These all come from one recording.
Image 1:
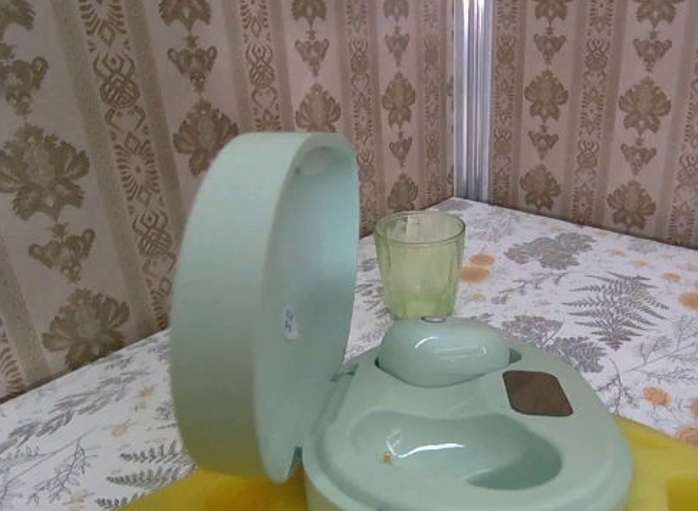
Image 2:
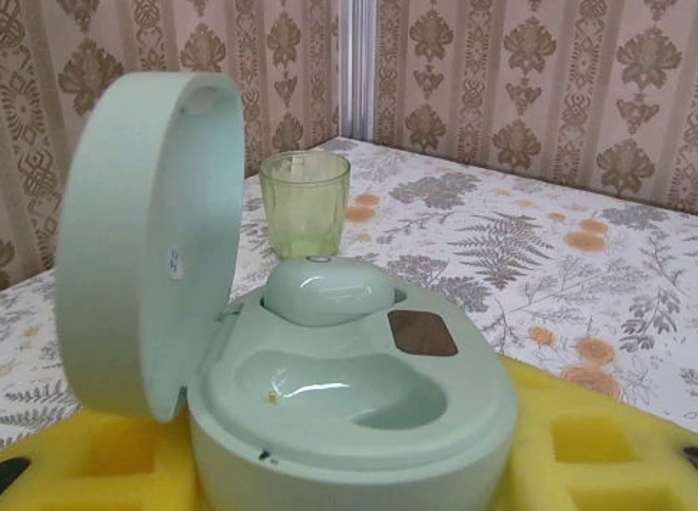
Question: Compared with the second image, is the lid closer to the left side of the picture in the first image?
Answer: no

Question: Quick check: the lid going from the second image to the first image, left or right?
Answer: right

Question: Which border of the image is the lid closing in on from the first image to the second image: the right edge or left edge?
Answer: left edge

